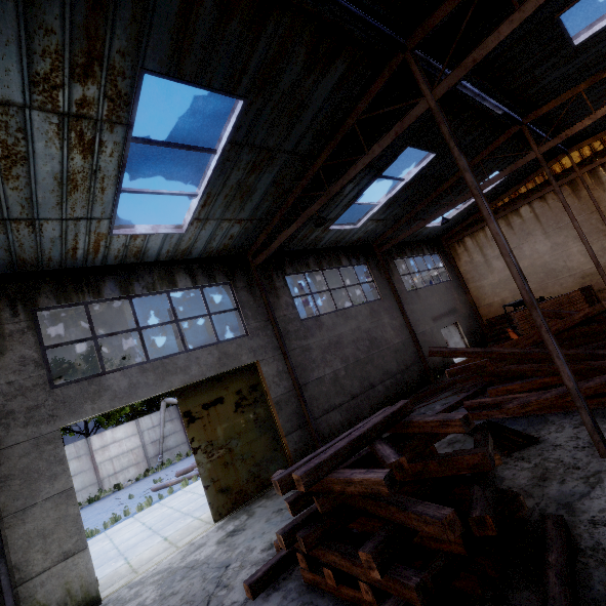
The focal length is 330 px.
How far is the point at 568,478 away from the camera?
17.4 feet

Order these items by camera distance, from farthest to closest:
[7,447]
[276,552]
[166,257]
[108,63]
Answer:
[166,257], [7,447], [276,552], [108,63]

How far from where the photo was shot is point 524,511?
4886mm

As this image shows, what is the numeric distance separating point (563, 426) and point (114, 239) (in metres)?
11.7

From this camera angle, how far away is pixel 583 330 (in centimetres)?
969

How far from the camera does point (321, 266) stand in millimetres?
14931

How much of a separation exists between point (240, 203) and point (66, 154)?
434 cm

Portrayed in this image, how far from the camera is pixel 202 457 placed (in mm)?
9477

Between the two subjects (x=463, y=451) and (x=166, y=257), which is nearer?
(x=463, y=451)

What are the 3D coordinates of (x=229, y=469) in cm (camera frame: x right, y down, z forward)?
(-219, 496, 979)

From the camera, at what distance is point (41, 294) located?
8.48m

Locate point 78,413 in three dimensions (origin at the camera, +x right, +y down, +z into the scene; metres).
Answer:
(-5.45, 2.70, 8.05)

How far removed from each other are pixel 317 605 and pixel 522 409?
6.57 m

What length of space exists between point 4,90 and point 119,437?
2294 cm

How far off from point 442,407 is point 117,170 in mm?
11316

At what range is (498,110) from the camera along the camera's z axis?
34.0ft

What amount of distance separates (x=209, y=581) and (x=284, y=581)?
1877 mm

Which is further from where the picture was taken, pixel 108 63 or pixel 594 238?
pixel 594 238

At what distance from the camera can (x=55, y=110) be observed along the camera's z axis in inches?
210

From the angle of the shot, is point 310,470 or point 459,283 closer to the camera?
point 310,470

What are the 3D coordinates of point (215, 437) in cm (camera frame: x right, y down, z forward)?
(-261, 405, 989)

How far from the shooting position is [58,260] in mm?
8633

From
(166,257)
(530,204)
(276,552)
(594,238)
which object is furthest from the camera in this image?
(530,204)
